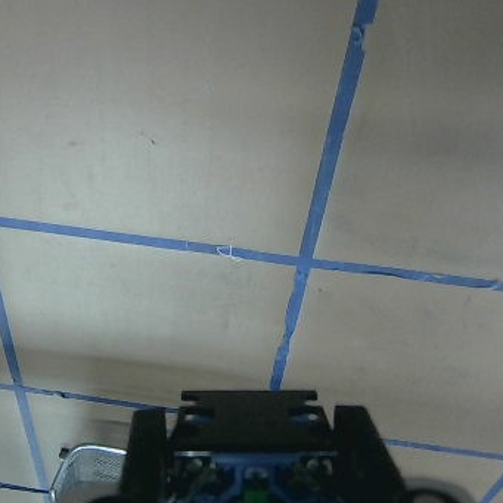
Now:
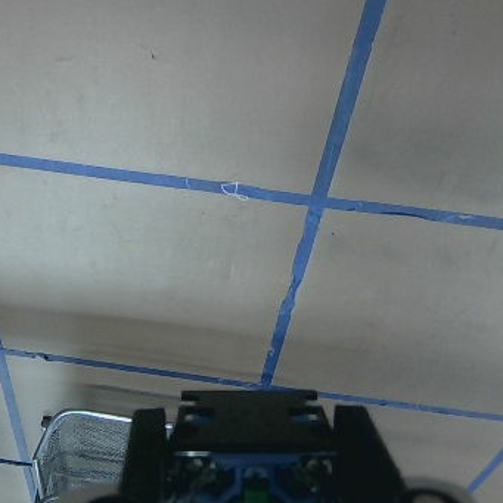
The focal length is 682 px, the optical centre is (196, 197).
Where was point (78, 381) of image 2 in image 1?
[93, 417]
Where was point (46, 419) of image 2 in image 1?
[64, 451]
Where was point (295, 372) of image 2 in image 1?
hidden
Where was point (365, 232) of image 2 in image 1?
[349, 289]
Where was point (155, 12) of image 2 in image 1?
[153, 107]
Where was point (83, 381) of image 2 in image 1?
[97, 417]
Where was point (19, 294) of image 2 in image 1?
[39, 339]
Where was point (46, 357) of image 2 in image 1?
[63, 395]
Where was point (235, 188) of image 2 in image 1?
[230, 250]
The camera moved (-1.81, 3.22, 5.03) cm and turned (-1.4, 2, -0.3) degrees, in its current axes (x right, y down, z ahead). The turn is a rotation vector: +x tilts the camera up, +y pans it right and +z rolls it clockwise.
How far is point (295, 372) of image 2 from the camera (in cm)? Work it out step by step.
Match in image 1: hidden, so can't triangulate
Estimated depth ≈ 58.5 cm
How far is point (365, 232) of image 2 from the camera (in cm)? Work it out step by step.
Match in image 1: (349, 289)
Lens distortion: small
With the camera's turn undone = (349, 289) rotated by (1.4, -2, 0.3) degrees = (323, 272)
Disparity in x = 323 - 365 = -42 px
Pixels from centre = 323 - 196 = 127 px
Depth = (focal length × move right - pixels from centre × move ahead) / disparity = (682 × (-1.81) - 127 × 5.03) / (-42) = (-1234.42 - 638.81) / (-42) = -1873.23 / (-42) = 44.6 cm
